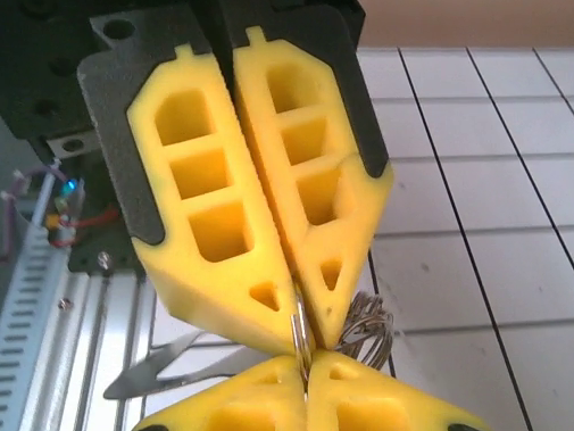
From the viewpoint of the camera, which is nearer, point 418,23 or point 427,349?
point 427,349

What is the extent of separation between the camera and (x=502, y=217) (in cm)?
46.3

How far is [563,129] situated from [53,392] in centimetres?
60.9

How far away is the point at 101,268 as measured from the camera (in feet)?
1.34

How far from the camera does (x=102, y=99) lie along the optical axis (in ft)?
0.28

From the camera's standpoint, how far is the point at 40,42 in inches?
3.78

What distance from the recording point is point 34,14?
9.2cm

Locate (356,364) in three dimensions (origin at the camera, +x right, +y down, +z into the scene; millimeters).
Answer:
(13, 27, 82)

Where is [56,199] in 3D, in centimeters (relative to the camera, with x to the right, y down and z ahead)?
(-22.6, -1.6, 44.2)

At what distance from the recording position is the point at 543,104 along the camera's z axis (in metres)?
0.57

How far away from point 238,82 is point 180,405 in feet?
0.20

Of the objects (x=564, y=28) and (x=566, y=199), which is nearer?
(x=566, y=199)

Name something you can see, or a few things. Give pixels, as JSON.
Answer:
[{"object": "thin metal keyring", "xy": [300, 334]}]

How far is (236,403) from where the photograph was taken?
0.07 m

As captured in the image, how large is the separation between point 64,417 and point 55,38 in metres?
0.33

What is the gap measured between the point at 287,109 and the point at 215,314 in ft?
0.16

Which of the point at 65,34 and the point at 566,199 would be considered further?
the point at 566,199

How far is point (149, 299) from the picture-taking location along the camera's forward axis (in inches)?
15.68
